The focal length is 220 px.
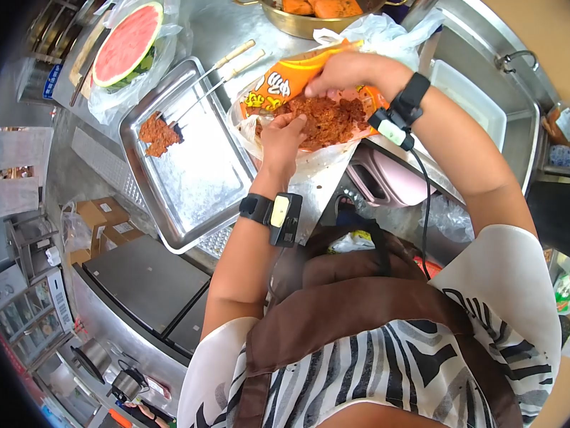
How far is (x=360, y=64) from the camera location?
201 mm

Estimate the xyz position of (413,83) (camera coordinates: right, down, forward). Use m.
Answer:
(0.138, -0.144, 0.180)

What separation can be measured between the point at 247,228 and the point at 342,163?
0.24 meters

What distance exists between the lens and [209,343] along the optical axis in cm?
21.0

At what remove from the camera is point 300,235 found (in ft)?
1.56

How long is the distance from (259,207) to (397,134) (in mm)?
209

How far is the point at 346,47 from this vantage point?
0.21m

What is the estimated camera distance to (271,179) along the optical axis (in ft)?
0.99

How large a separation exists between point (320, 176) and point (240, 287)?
279mm

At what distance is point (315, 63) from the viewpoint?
0.799ft

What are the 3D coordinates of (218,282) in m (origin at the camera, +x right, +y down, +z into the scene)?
(-0.089, 0.090, 0.271)

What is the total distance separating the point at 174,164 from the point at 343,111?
0.41 metres

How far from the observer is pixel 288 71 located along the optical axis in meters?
0.29

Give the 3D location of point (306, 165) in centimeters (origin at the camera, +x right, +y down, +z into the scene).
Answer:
(3.8, -8.8, 39.0)

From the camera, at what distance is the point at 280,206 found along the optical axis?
27.9 centimetres

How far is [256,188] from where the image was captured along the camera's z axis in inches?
12.08
